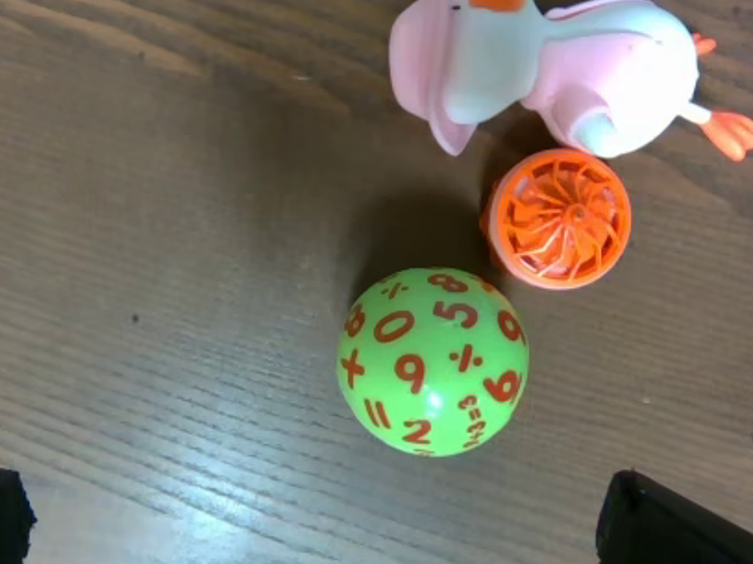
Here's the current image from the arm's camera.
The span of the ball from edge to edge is 2.4 in.
